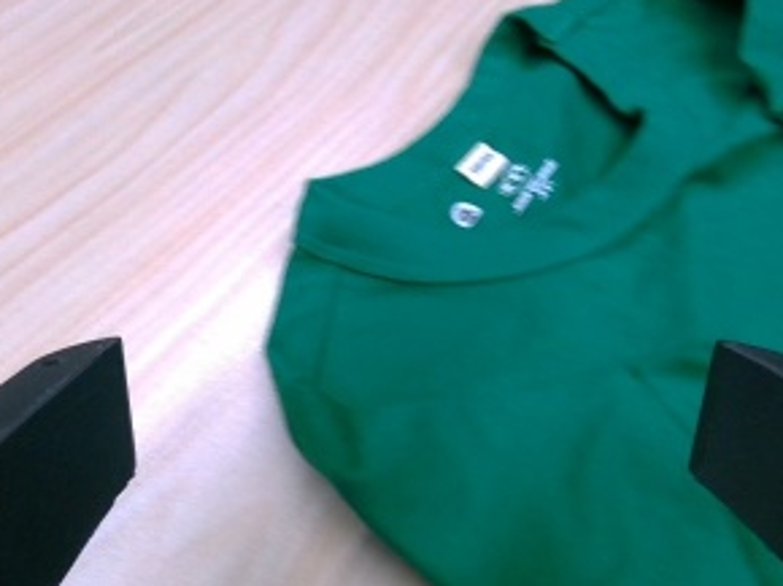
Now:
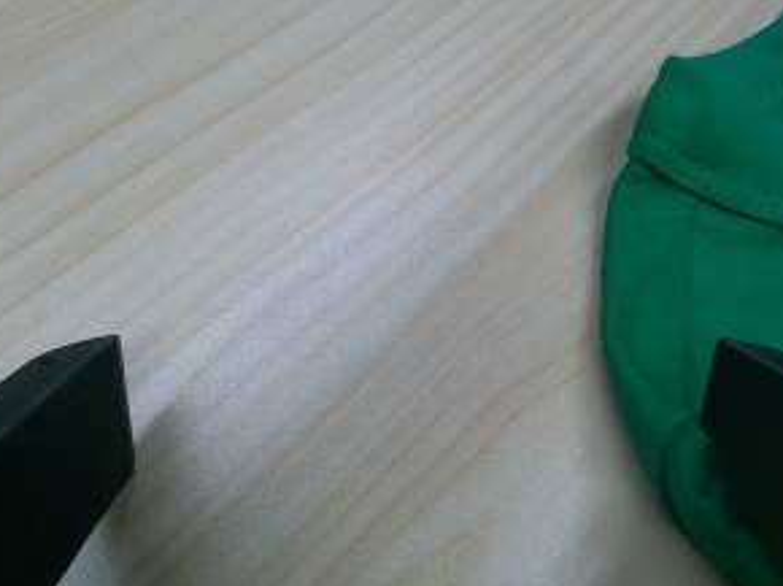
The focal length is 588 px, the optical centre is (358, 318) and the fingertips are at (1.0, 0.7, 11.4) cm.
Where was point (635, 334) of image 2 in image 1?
[287, 361]
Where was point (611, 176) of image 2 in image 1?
[288, 258]
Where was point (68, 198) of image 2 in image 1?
out of view
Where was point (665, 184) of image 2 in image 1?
[316, 260]
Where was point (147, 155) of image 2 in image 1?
out of view
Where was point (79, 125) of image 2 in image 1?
out of view
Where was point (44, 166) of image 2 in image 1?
out of view
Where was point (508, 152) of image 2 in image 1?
[229, 250]
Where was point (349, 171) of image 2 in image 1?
[123, 273]
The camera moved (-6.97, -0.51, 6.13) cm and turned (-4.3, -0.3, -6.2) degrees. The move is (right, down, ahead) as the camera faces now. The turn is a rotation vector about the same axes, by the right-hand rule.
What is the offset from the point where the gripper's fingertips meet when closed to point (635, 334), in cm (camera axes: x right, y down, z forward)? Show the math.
In image 1: (287, 361)
Lens distortion: small
With the camera's turn undone = (287, 361) rotated by (4.3, 0.3, 6.2) degrees = (288, 309)
Disparity in x = 288 − 635 = -347 px
Pixels from centre = 288 − 358 = -70 px
Depth = (focal length × move right − pixels from centre × move ahead) ÷ disparity = (588 × (-6.97) − (-70) × 6.13) ÷ (-347) = (-4098.36 − (-429.1)) ÷ (-347) = -3669.26 ÷ (-347) = 10.6 cm
Right of the camera = (x − centre x) × depth ÷ focal length = (635 − 358) × 10.6 ÷ 588 = 5.0 cm
Down from the camera = (y − centre y) × depth ÷ focal length = (334 − 318) × 10.6 ÷ 588 = 0.3 cm
Offset = (right, down, depth) − fingertips = (5.0, 0.3, 10.6) − (1.0, 0.7, 11.4) = (4.0, -0.4, -0.8) cm
If I closed now, would that point be between the fingertips? maybe
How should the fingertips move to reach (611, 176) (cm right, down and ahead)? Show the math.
In image 1: (288, 258)
Lens distortion: small
With the camera's turn undone = (288, 258) rotated by (4.3, 0.3, 6.2) degrees = (300, 206)
Disparity in x = 300 − 611 = -311 px
Pixels from centre = 300 − 358 = -58 px
Depth = (focal length × move right − pixels from centre × move ahead) ÷ disparity = (588 × (-6.97) − (-58) × 6.13) ÷ (-311) = (-4098.36 − (-355.54)) ÷ (-311) = -3742.82 ÷ (-311) = 12.0 cm
Right of the camera = (x − centre x) × depth ÷ focal length = (611 − 358) × 12.0 ÷ 588 = 5.2 cm
Down from the camera = (y − centre y) × depth ÷ focal length = (176 − 318) × 12.0 ÷ 588 = -2.9 cm
Offset = (right, down, depth) − fingertips = (5.2, -2.9, 12.0) − (1.0, 0.7, 11.4) = (4.2, -3.6, 0.6) cm
If I closed now, would that point be between the fingertips? no
